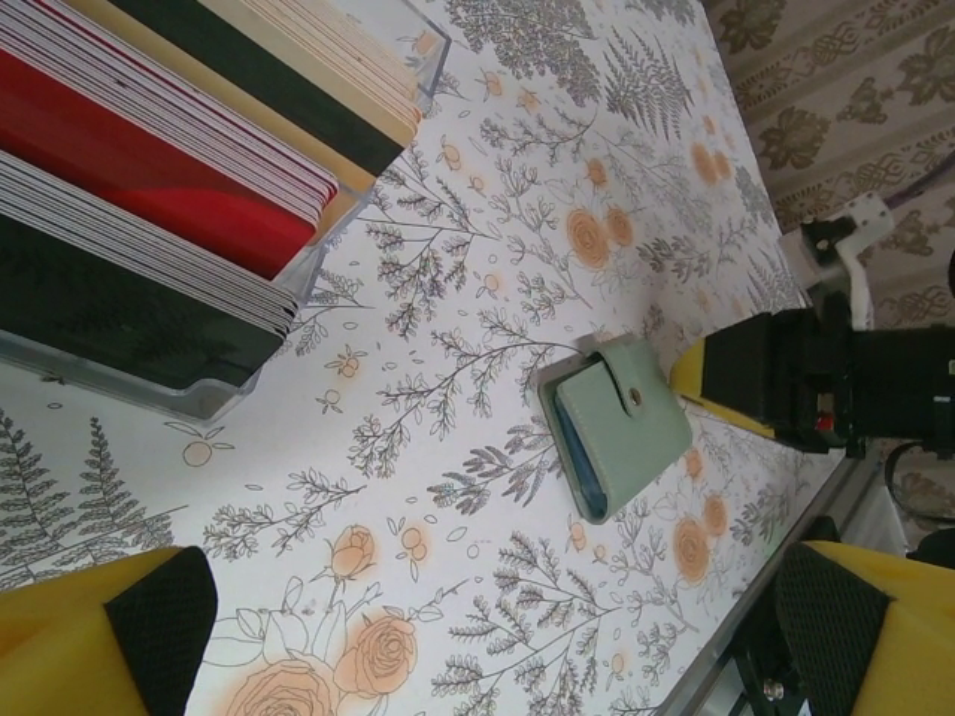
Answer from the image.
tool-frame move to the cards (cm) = left 7.5 / up 5.1 / forward 6.7
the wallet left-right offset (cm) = right 7.5
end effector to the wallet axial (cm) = 19.6
